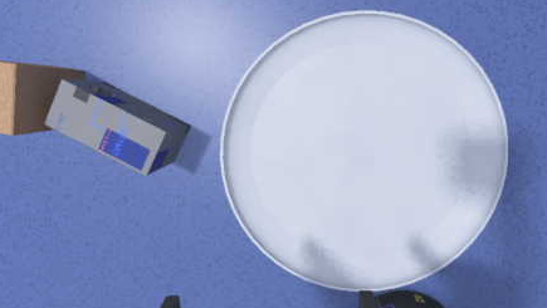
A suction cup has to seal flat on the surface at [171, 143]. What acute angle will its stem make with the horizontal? 0 deg
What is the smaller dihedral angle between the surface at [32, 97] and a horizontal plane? 90 deg
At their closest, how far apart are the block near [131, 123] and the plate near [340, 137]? 0.029 m
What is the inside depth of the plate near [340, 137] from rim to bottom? 0.013 m
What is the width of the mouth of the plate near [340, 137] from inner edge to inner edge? 0.198 m
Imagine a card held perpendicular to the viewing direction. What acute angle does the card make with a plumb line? 78 deg
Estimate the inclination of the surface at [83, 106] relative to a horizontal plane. 0 deg
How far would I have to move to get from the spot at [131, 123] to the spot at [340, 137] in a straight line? 0.143 m
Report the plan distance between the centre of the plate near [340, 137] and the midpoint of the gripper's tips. 0.065 m
